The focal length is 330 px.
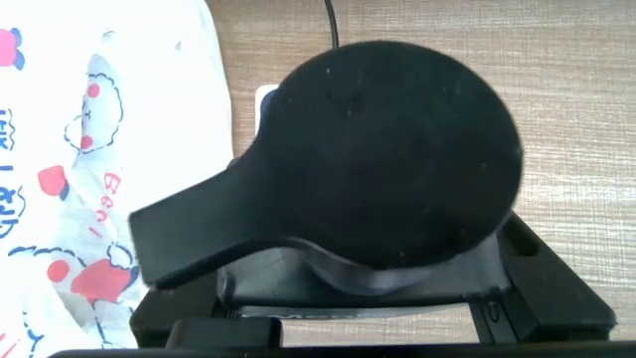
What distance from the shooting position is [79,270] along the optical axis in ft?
0.778

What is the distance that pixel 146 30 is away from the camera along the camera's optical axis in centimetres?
27.0

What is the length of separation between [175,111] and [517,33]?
0.264 metres

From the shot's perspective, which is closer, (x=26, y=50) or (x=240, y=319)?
(x=240, y=319)

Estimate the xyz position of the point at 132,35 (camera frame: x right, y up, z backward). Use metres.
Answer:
(-0.154, 0.119, -0.272)

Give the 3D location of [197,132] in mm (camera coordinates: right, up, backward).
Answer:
(-91, 34, -246)

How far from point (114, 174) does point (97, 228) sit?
42 millimetres

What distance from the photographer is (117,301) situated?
23.5 centimetres

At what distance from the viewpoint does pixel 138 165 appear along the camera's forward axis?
0.823 ft

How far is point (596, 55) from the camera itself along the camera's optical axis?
23.1 cm

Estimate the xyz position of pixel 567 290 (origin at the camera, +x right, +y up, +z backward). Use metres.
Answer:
(0.055, -0.025, -0.072)

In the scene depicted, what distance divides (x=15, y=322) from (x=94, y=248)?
0.065m

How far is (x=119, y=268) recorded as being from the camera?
0.783 feet

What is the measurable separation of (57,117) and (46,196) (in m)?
0.059

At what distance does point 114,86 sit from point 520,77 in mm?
311

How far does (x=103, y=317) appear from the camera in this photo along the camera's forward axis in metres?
0.233

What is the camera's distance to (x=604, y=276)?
0.665ft

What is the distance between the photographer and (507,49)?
0.238m

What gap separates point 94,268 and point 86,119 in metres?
0.116

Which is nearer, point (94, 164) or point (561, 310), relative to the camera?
point (561, 310)
